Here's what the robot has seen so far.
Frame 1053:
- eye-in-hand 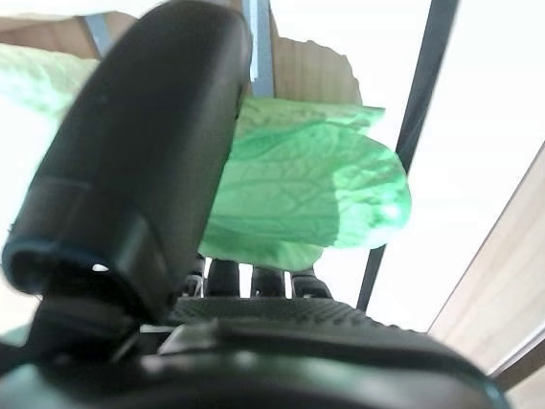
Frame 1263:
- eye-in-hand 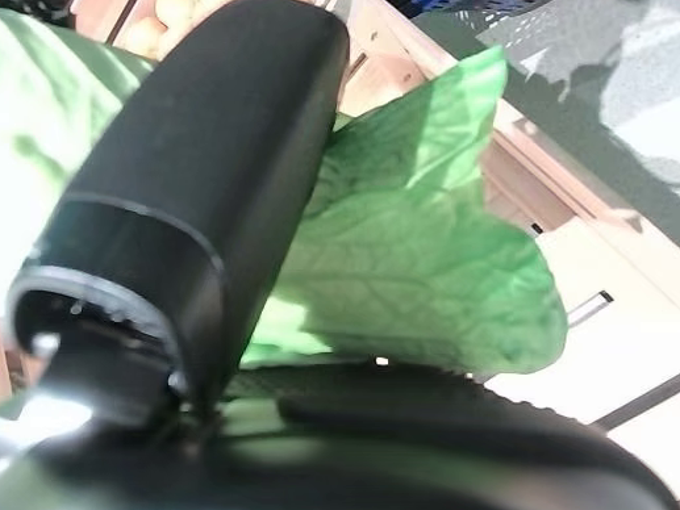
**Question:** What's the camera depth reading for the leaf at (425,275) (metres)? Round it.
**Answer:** 0.10 metres

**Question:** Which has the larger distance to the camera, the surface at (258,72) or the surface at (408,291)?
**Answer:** the surface at (408,291)

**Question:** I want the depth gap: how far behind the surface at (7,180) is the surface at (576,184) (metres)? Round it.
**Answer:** 0.16 metres

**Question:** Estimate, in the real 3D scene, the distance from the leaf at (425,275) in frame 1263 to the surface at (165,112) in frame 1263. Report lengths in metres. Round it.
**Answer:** 0.07 metres

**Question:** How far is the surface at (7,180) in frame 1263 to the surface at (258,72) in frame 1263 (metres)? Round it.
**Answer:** 0.06 metres

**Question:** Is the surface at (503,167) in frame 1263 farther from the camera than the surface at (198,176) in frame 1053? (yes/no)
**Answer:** yes

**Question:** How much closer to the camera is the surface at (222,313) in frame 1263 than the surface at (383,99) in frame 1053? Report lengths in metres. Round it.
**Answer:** 0.10 metres

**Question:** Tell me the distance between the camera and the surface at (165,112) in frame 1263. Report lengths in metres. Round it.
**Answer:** 0.06 metres

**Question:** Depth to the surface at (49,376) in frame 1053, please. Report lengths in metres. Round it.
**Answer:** 0.04 metres

